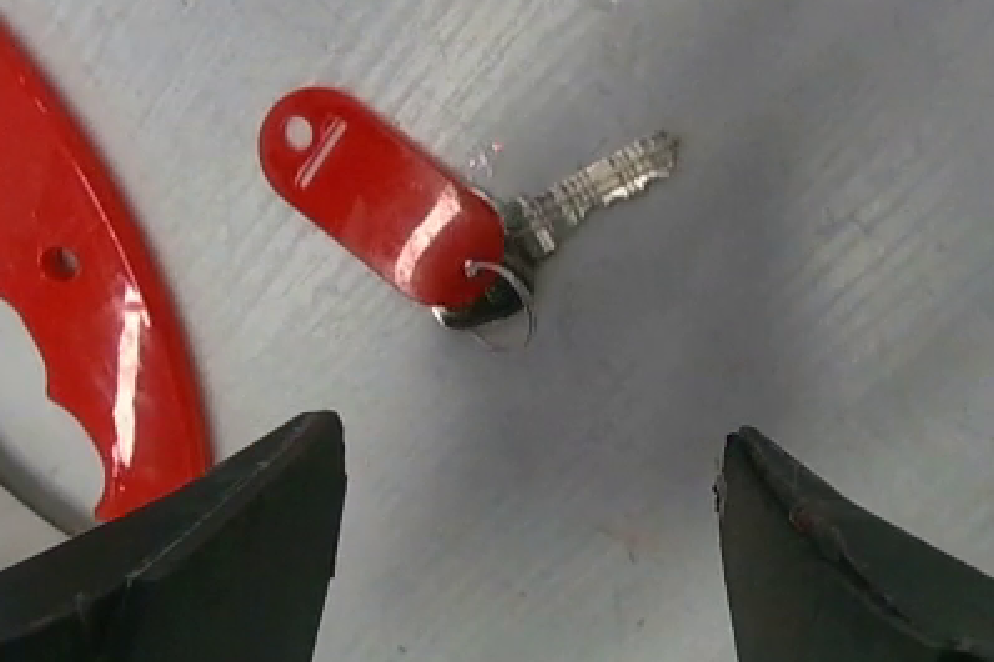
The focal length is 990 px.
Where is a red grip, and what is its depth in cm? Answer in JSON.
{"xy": [68, 253], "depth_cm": 18.5}
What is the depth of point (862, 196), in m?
0.167
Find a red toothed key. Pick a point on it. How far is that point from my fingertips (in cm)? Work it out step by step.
Where the fingertips would meet: at (526, 441), depth ≈ 14.9 cm
Red toothed key: at (340, 161), depth ≈ 17.3 cm
Ahead = object depth - fingertip depth = 17.3 - 14.9 = 2.4 cm
Right of the fingertips ≈ -3.3 cm
Down from the fingertips ≈ -4.7 cm
Straight-line distance = √(ahead² + right² + down²) = √(2.4² + (-3.3)² + (-4.7)²) = 6.2 cm
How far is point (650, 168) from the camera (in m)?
0.170
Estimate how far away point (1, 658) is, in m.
0.061
